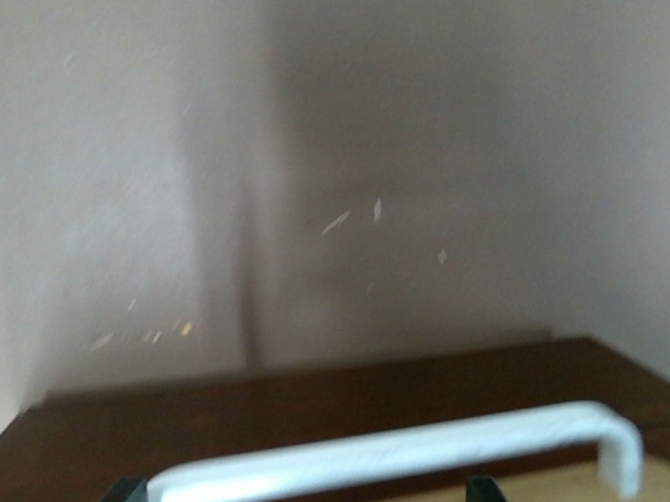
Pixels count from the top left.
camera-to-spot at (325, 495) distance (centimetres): 18.8
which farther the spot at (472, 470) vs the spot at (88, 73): spot at (88, 73)
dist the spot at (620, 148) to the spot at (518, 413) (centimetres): 17.8
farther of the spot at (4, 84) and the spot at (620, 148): spot at (620, 148)
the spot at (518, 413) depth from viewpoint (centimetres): 24.2
